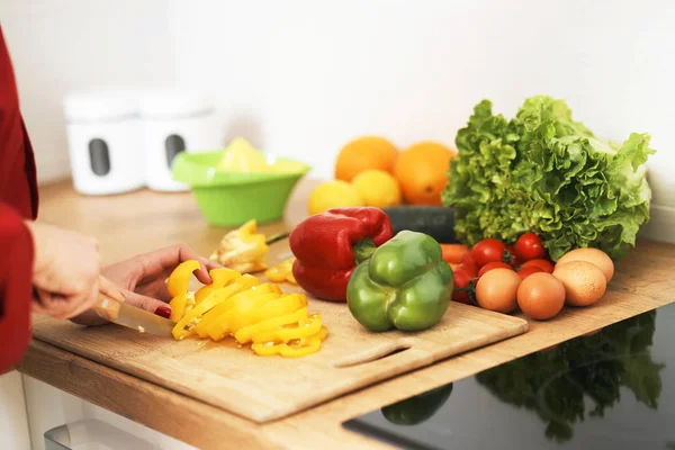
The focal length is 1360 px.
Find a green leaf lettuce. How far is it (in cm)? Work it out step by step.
Position in the image: (548, 181)
Edge pixels: (451, 163), (649, 199)
Size in pixels = sqrt((649 - 451)^2 + (199 - 163)^2) = 201 px
Physical size ≈ 20.9 cm
Distance = focal length * physical size / size in pixels = 1360 * 20.9 / 201 = 141.4 cm
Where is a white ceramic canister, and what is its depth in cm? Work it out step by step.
Position in the image: (104, 142)
Edge pixels: (95, 91), (113, 192)
Size in pixels = sqrt((113 - 95)^2 + (192 - 91)^2) = 103 px
Physical size ≈ 15.1 cm
Distance = focal length * physical size / size in pixels = 1360 * 15.1 / 103 = 199.4 cm
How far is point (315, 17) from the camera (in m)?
1.970
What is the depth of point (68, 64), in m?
2.103
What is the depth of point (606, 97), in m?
1.576
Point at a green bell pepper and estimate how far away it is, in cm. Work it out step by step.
Position in the image: (402, 285)
Edge pixels: (352, 315), (442, 259)
Size in pixels = sqrt((442 - 352)^2 + (315 - 259)^2) = 106 px
Physical size ≈ 9.9 cm
Distance = focal length * physical size / size in pixels = 1360 * 9.9 / 106 = 127.0 cm
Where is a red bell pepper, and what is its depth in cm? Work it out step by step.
Position in the image: (335, 248)
Edge pixels: (297, 281), (380, 209)
Size in pixels = sqrt((380 - 297)^2 + (281 - 209)^2) = 110 px
Physical size ≈ 11.2 cm
Distance = focal length * physical size / size in pixels = 1360 * 11.2 / 110 = 138.5 cm
